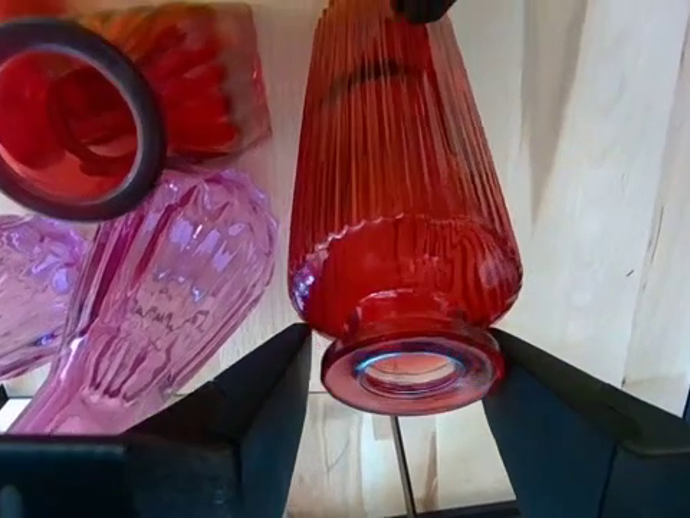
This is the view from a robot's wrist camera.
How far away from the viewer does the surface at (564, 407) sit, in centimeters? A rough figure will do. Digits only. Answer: 7
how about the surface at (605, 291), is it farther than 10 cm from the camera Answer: Yep.
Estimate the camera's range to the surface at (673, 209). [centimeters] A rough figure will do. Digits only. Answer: 27
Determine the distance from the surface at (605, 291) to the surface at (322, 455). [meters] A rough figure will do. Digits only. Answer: 0.22
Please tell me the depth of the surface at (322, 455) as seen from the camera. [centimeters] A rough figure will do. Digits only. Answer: 33
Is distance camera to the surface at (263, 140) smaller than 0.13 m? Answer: Nope.
